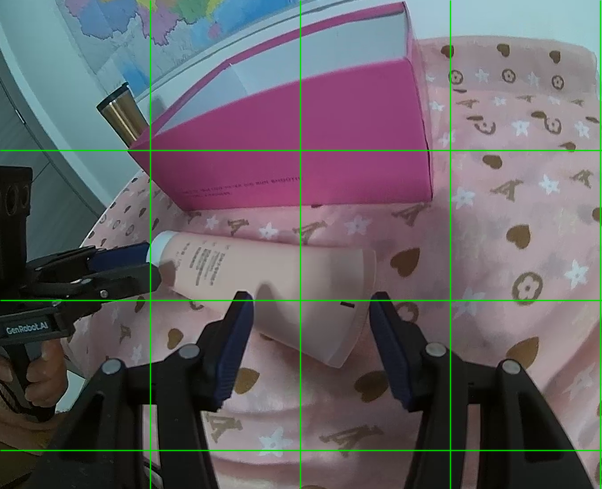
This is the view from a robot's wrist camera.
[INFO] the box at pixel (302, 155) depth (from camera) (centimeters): 18
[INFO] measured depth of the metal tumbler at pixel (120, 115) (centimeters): 42
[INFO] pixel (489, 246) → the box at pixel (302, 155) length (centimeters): 13
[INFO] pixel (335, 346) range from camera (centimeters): 12
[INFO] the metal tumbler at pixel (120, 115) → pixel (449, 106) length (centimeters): 57
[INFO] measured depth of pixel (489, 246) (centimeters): 13
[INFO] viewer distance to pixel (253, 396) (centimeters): 14
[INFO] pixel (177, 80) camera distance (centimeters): 47
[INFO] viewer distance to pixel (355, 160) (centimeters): 17
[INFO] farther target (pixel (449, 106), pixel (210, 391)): pixel (449, 106)
